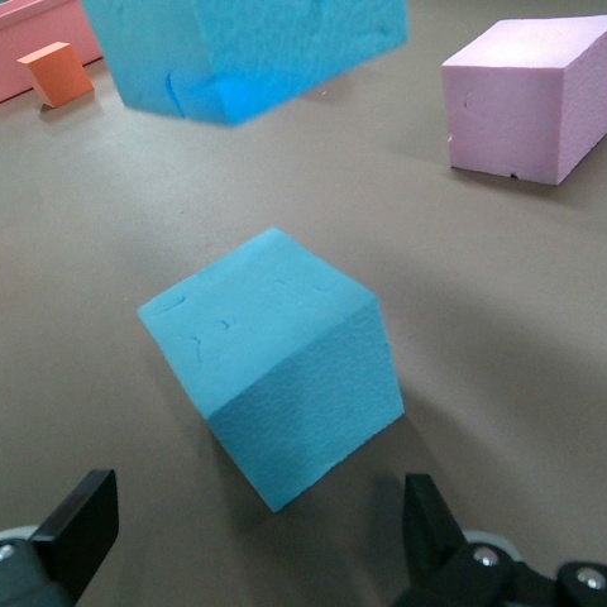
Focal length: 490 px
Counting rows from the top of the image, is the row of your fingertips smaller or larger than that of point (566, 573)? Smaller.
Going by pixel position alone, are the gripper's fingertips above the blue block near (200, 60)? No.
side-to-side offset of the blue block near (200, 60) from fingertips Left: 1.2 cm.
